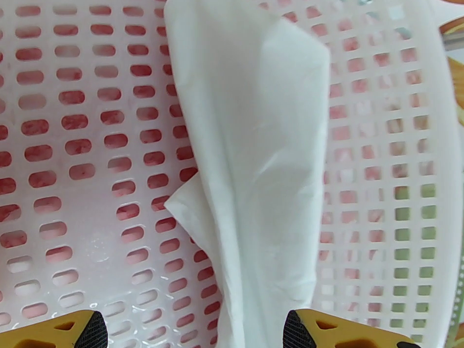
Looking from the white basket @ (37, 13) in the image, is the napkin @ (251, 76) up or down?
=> Down
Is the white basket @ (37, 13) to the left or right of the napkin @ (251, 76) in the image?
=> Left
